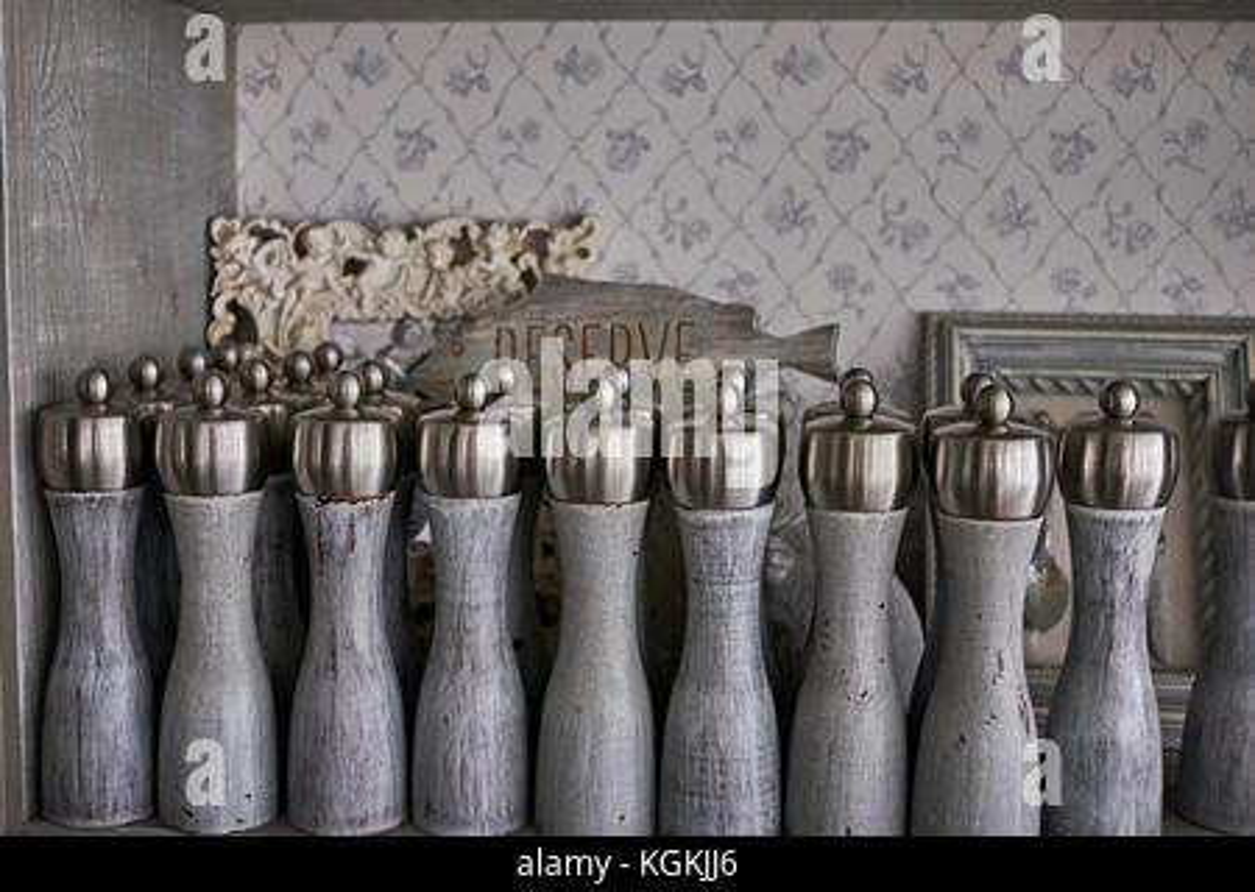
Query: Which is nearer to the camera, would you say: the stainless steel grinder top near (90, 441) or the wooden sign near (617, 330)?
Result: the stainless steel grinder top
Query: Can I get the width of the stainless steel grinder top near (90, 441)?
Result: roughly 0.048 meters
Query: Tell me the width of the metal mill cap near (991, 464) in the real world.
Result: roughly 0.053 meters
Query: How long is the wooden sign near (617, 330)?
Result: roughly 0.241 meters
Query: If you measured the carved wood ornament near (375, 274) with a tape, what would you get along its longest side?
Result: roughly 0.224 meters
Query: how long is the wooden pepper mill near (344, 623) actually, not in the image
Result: roughly 0.218 meters
